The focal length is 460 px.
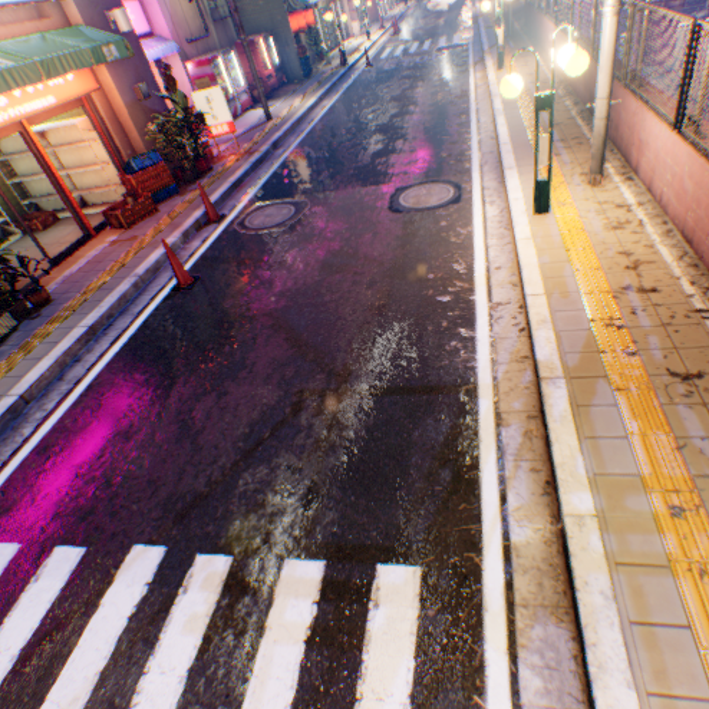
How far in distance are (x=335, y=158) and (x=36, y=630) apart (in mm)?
10658

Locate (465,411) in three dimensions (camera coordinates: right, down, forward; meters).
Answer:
(1.11, 0.55, 4.50)

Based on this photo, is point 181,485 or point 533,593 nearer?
point 533,593

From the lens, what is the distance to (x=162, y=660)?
11.5 feet

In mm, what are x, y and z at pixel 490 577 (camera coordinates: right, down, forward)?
(983, 1590, 3341)

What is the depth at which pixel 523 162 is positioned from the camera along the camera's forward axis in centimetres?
827

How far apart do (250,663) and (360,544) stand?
3.49 ft

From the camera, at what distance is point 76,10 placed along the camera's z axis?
9227 mm

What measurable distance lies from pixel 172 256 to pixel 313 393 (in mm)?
3952

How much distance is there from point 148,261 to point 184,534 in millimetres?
5775

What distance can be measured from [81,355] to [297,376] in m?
3.56

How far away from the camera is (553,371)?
4.34 metres

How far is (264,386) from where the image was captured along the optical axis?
18.0ft

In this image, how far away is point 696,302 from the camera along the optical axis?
457 centimetres

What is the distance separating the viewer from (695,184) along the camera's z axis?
491 cm

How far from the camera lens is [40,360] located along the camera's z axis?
6.63m

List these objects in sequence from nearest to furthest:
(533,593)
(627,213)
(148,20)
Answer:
(533,593), (627,213), (148,20)

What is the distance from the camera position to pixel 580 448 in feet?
12.0

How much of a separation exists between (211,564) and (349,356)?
2564 mm

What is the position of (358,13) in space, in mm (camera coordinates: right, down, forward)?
(296, -24121, 31049)

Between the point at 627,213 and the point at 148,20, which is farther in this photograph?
the point at 148,20

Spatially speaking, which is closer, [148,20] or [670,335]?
[670,335]

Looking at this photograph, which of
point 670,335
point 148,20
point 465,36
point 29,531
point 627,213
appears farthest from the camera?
point 465,36
